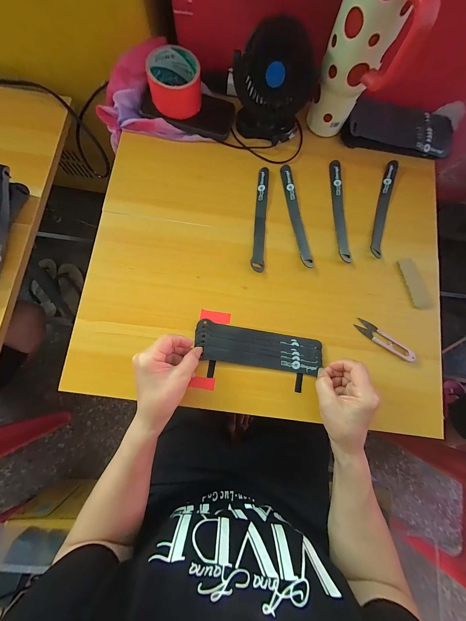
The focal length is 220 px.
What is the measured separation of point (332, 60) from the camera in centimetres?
32.5

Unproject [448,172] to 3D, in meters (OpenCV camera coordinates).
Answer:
(0.514, -0.331, 0.536)

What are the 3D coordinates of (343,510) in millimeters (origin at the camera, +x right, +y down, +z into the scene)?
(153, 275, 309)

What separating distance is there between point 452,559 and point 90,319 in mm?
1067

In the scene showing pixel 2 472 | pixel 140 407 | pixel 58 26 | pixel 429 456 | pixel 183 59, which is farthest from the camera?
pixel 2 472

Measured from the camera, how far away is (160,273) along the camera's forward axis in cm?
38.1

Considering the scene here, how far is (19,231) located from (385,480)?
4.496 ft

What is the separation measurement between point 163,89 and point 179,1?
0.409ft

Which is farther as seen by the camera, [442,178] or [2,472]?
[2,472]

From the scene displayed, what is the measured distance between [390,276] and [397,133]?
27.8cm

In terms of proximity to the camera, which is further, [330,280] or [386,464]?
[386,464]

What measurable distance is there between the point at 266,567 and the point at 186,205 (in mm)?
500

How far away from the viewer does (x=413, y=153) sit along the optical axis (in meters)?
0.43

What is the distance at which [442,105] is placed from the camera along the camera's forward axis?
0.42 meters

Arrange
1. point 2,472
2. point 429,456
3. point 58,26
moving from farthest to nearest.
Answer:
point 2,472 > point 429,456 > point 58,26

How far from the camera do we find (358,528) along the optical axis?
0.30 metres

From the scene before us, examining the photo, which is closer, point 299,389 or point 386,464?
point 299,389

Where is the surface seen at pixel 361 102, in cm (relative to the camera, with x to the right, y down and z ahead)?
(22.8, -37.1, 40.0)

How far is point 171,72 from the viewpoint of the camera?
0.40 meters

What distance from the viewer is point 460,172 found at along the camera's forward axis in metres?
0.53

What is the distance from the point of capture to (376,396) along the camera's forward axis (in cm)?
27.7

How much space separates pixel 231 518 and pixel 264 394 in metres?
0.17

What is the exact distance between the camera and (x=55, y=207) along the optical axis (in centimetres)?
94.3
